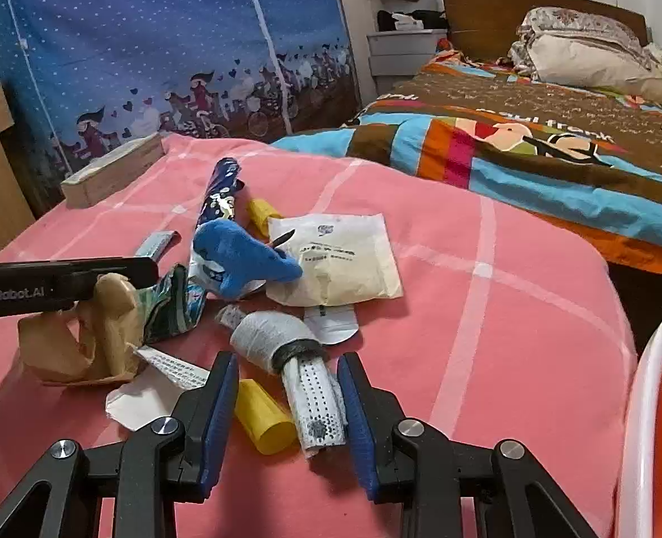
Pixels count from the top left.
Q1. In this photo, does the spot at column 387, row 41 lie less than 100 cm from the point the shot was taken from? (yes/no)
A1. No

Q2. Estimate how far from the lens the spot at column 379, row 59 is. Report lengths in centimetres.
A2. 180.5

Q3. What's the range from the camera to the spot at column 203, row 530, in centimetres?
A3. 8.1

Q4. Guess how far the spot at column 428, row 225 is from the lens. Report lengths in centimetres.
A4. 19.0

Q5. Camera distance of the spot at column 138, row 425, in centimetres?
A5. 10.3

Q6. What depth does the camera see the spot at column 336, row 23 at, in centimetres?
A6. 139.7

